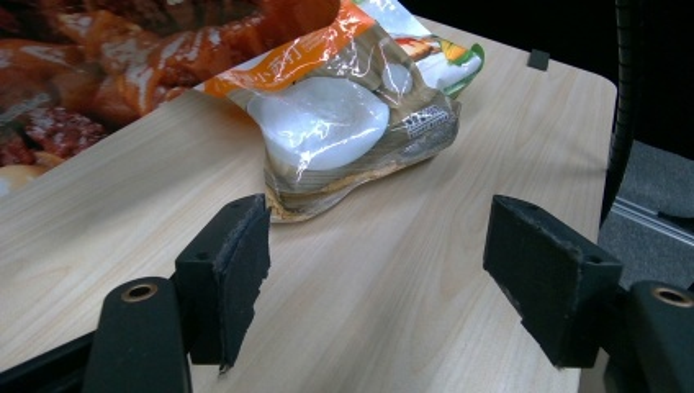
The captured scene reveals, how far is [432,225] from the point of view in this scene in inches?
8.70

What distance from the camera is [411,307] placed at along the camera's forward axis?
183 millimetres

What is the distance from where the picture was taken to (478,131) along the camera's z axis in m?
0.293

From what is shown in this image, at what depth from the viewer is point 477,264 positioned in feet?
0.669

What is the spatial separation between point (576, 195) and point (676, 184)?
1.433 m

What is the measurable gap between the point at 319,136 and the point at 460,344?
135 mm

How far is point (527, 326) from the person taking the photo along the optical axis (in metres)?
0.085

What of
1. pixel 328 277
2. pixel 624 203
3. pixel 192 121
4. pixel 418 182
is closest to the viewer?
pixel 328 277

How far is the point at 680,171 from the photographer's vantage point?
1.311 meters

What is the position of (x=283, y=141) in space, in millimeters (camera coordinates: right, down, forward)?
(-37, -32, 206)

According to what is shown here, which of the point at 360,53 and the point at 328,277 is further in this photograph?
the point at 360,53

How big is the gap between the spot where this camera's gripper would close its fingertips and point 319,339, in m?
0.083

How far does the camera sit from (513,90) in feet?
1.129

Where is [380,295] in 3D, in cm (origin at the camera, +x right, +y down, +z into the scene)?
(1.7, 5.2, 18.5)

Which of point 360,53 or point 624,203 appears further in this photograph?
point 624,203

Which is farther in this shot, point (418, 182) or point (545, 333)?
point (418, 182)

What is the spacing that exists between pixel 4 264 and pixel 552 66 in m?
0.486

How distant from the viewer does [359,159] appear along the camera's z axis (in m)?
0.215

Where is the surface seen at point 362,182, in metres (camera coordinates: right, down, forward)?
(0.009, -0.009, 0.219)

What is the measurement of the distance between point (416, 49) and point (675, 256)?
1.215 meters

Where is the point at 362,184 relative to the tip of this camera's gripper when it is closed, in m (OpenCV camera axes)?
(0.001, -0.016, 0.126)

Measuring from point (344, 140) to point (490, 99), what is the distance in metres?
0.186

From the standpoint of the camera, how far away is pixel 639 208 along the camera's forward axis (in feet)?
3.802

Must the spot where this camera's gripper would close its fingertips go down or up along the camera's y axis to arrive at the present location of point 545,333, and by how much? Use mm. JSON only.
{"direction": "down", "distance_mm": 23}

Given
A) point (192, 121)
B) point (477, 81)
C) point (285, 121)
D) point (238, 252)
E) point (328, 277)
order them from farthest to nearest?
point (477, 81) → point (192, 121) → point (285, 121) → point (328, 277) → point (238, 252)

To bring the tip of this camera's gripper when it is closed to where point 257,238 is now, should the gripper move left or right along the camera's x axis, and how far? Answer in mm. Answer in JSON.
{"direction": "left", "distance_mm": 33}

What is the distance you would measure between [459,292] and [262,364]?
0.348ft
